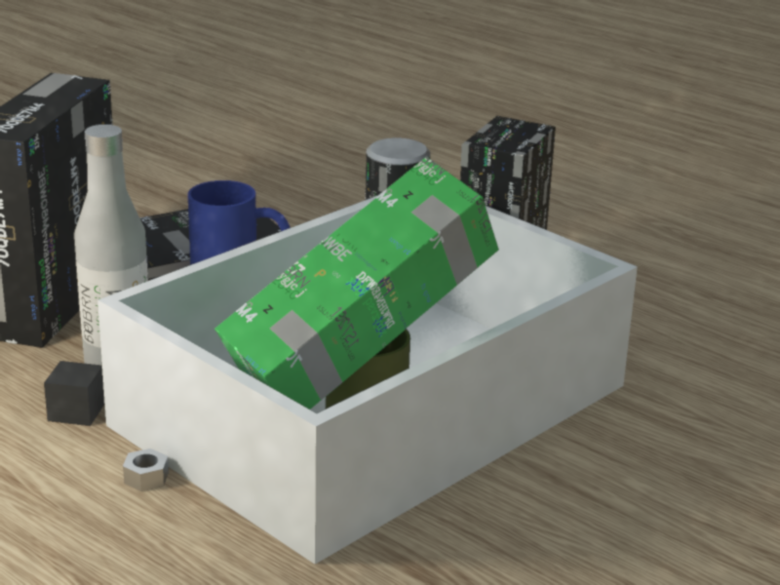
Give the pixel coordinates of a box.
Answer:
(362, 286)

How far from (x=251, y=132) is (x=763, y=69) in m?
0.791

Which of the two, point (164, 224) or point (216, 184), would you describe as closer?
point (216, 184)

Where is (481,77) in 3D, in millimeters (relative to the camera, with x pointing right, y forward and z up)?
(130, 2086, 306)

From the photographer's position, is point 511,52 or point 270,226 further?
point 511,52

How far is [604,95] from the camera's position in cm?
203.4

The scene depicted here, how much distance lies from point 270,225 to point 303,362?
49.1 centimetres

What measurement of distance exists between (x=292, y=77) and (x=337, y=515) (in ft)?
3.580

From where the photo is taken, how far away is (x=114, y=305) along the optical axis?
1180mm

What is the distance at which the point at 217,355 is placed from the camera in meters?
1.294

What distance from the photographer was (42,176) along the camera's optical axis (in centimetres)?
130.7

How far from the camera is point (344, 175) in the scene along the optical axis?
1750 mm

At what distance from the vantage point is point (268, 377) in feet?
3.589

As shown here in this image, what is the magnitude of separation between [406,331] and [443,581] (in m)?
0.229

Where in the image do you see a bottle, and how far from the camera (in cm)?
(106, 235), 123.4 cm

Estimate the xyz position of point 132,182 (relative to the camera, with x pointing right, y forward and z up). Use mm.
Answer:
(-301, 1711, 128)

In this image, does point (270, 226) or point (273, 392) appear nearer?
point (273, 392)

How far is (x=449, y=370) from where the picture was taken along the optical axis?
112.2cm

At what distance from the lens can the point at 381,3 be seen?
7.902 feet
